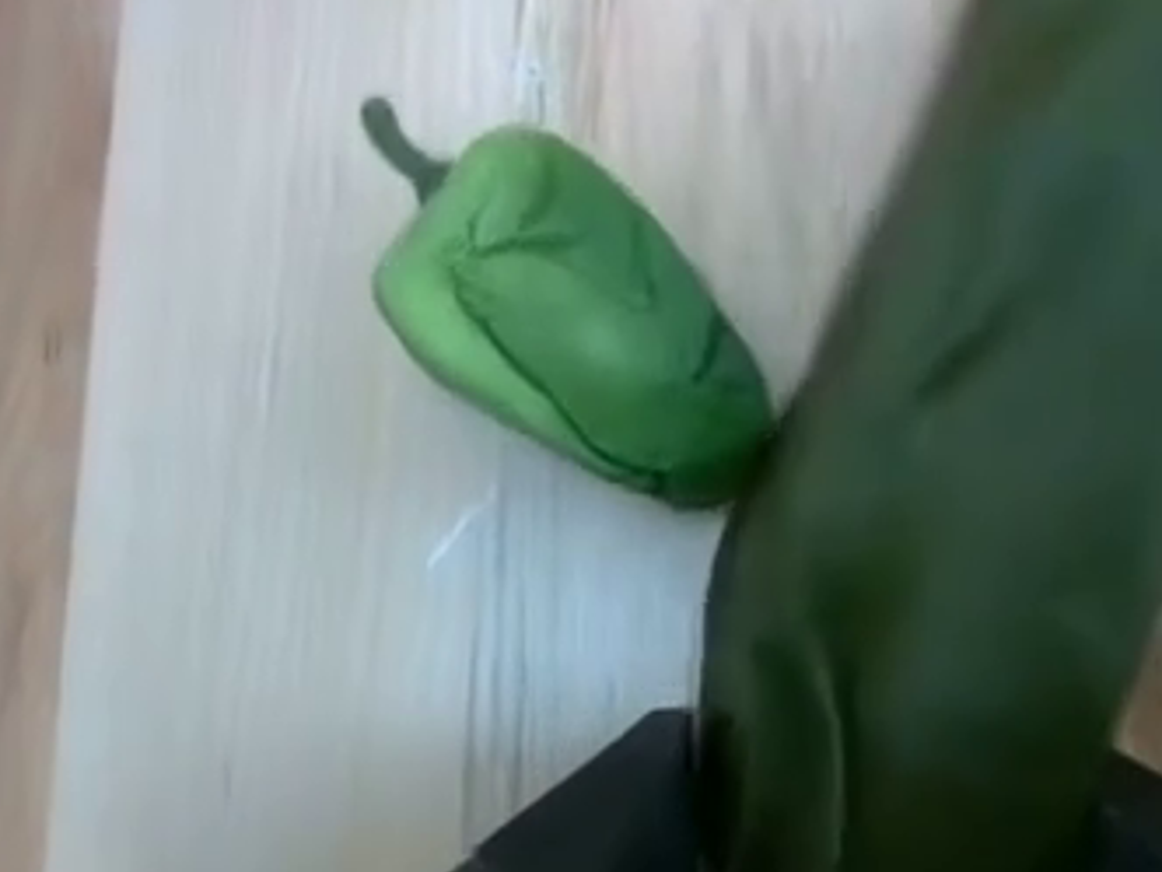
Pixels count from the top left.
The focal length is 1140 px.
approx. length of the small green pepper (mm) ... 37
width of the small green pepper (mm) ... 24
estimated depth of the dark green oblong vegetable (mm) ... 88
